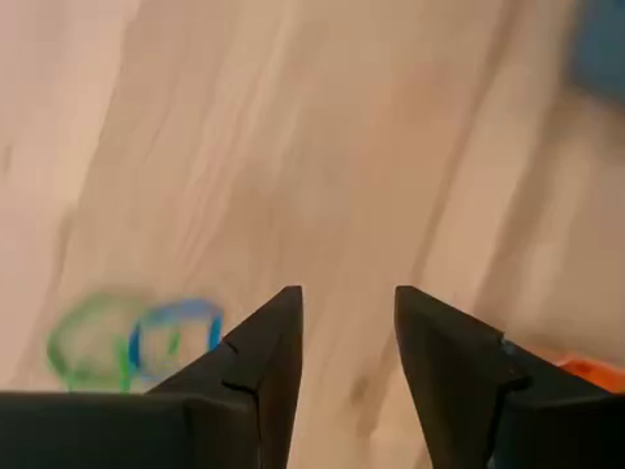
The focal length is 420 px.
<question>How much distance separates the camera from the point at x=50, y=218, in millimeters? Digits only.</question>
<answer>212</answer>
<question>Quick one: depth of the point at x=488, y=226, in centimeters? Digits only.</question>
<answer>26</answer>
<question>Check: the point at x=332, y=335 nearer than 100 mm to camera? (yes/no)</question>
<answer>No.</answer>
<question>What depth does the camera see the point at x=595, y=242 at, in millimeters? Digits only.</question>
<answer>275</answer>
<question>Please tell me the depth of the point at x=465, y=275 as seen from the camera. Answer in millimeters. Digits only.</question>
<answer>260</answer>
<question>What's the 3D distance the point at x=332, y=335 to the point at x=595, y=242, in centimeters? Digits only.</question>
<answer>18</answer>
